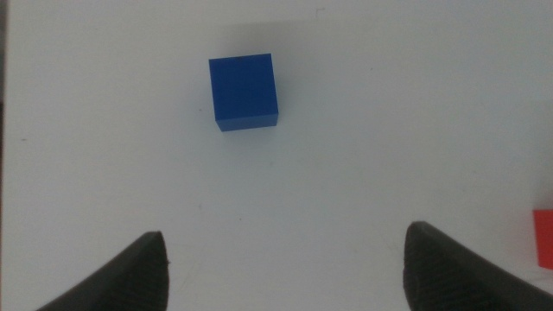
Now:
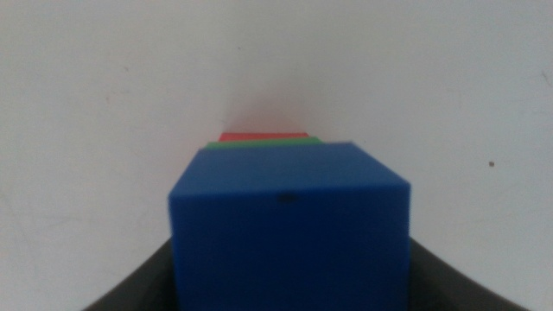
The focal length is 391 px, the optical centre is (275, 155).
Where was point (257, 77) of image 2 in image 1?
[549, 166]
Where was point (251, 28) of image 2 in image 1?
[542, 138]
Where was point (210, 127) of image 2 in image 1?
[526, 197]
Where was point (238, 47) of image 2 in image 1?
[536, 149]
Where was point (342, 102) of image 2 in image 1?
out of view
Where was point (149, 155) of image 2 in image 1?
[491, 216]
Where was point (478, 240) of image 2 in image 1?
out of view
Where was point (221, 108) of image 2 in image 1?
[531, 185]
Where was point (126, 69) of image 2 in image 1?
[474, 164]
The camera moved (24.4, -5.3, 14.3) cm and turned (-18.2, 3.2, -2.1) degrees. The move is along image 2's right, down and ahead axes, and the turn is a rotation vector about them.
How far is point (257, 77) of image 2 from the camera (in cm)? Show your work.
In image 1: (549, 166)
Lens distortion: small
Corrected for the turn = (549, 166) rotated by (18.2, -3.2, 2.1) degrees = (529, 50)
Parallax in x = 529 - 257 = 272 px
Pixels from centre = 529 - 275 = 254 px
Depth = (focal length * move right - pixels from centre * move ahead) / parallax = (391 * 24.4 - 254 * 14.3) / 272 = (9540.4 - 3632.2) / 272 = 5908.2 / 272 = 21.7 cm
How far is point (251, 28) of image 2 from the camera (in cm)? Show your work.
In image 1: (542, 138)
Lens distortion: small
Corrected for the turn = (542, 138) rotated by (18.2, -3.2, 2.1) degrees = (529, 21)
Parallax in x = 529 - 251 = 278 px
Pixels from centre = 529 - 275 = 254 px
Depth = (focal length * move right - pixels from centre * move ahead) / parallax = (391 * 24.4 - 254 * 14.3) / 278 = (9540.4 - 3632.2) / 278 = 5908.2 / 278 = 21.3 cm
